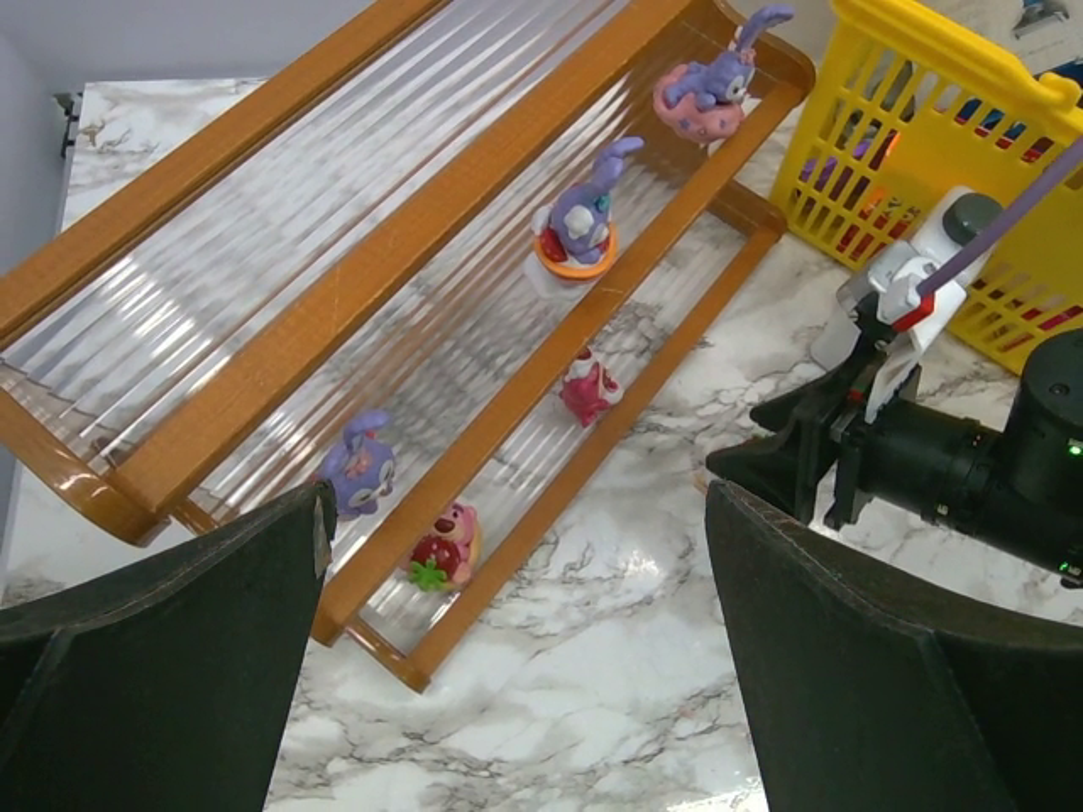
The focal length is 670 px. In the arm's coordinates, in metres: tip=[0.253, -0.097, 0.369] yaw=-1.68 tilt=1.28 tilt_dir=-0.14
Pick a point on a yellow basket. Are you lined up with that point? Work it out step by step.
Yellow basket: pixel (911, 88)
Going straight down, the gripper lands at: (495, 635)
Error right in the image ≈ 0.260 m
Error up in the image ≈ 0.322 m
Image right, in the arm's axes = (cos(yaw), sin(yaw)) = (cos(-1.68), sin(-1.68)) = (-0.109, -0.994)
Image up, in the arm's axes = (-sin(yaw), cos(yaw)) = (0.994, -0.109)
Move = error right × image right + error up × image up = 0.260 × (-0.109, -0.994) + 0.322 × (0.994, -0.109) = (0.292, -0.294) m
New position = tip + move = (0.253, -0.097) + (0.292, -0.294) = (0.545, -0.391) m
Length of the move = √(0.292² + (-0.294)²) = 0.414 m
Lined up (within 0.02 m)? 0.414 ≥ 0.02, so no
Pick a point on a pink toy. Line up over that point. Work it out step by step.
Pink toy: pixel (588, 393)
Going straight down, the gripper lands at: (495, 635)
Error right in the image ≈ 0.062 m
Error up in the image ≈ 0.162 m
Image right, in the arm's axes = (cos(yaw), sin(yaw)) = (cos(-1.68), sin(-1.68)) = (-0.109, -0.994)
Image up, in the arm's axes = (-sin(yaw), cos(yaw)) = (0.994, -0.109)
Move = error right × image right + error up × image up = 0.062 × (-0.109, -0.994) + 0.162 × (0.994, -0.109) = (0.154, -0.079) m
New position = tip + move = (0.253, -0.097) + (0.154, -0.079) = (0.407, -0.176) m
Length of the move = √(0.154² + (-0.079)²) = 0.173 m
Lined up before moving (within 0.02 m)? 0.173 ≥ 0.02, so no
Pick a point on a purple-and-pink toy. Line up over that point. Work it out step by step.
Purple-and-pink toy: pixel (359, 466)
Going straight down, the gripper lands at: (495, 635)
Error right in the image ≈ -0.066 m
Error up in the image ≈ 0.055 m
Image right, in the arm's axes = (cos(yaw), sin(yaw)) = (cos(-1.68), sin(-1.68)) = (-0.109, -0.994)
Image up, in the arm's axes = (-sin(yaw), cos(yaw)) = (0.994, -0.109)
Move = error right × image right + error up × image up = -0.066 × (-0.109, -0.994) + 0.055 × (0.994, -0.109) = (0.062, 0.060) m
New position = tip + move = (0.253, -0.097) + (0.062, 0.060) = (0.315, -0.037) m
Length of the move = √(0.062² + 0.060²) = 0.086 m
Lined up before moving (within 0.02 m)? 0.086 ≥ 0.02, so no
